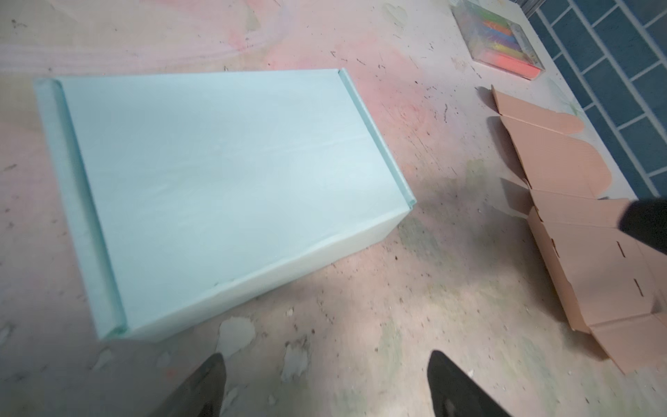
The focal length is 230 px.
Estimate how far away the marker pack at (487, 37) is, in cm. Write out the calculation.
Actual size ≈ 14.6 cm
Edges: (457, 23), (540, 63)
Size in the image = sqrt((540 - 457)^2 + (63 - 23)^2) = 92 px
Depth = focal length * actual size / size in the image = 230 * 14.6 / 92 = 36.5 cm
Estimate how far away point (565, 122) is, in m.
0.360
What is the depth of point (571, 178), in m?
0.321
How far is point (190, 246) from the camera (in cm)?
9.5
